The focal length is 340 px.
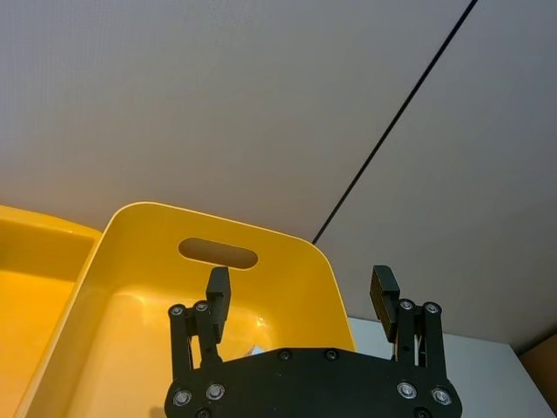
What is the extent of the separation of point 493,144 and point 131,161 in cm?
31.0

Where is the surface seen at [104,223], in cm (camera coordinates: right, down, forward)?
(-16.4, 1.4, 31.7)

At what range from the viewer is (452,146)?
29.7 centimetres

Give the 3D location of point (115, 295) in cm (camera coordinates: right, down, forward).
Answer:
(-16.3, 8.6, 33.6)

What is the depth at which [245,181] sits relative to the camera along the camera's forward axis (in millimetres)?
303

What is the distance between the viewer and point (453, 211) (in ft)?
1.143

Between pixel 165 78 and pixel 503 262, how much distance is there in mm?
423

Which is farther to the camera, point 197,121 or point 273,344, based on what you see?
point 273,344

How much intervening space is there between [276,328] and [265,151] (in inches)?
8.27

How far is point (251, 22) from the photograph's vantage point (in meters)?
0.221

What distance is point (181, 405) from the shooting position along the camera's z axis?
0.106 m

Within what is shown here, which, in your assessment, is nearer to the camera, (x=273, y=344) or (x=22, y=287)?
(x=22, y=287)

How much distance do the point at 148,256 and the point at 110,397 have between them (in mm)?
121

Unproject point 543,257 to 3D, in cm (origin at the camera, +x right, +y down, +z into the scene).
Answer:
(32.2, 5.9, 41.4)

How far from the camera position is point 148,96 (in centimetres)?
24.6

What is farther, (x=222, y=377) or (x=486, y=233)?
(x=486, y=233)

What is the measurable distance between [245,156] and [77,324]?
0.174 metres

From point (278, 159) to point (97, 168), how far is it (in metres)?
0.150

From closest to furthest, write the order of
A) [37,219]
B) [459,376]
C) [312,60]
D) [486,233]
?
[312,60], [37,219], [486,233], [459,376]

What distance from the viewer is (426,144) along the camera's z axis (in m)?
0.293

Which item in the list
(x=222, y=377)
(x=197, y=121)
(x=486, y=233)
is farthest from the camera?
(x=486, y=233)

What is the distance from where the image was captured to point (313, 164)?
297 mm

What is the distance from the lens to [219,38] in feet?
0.741
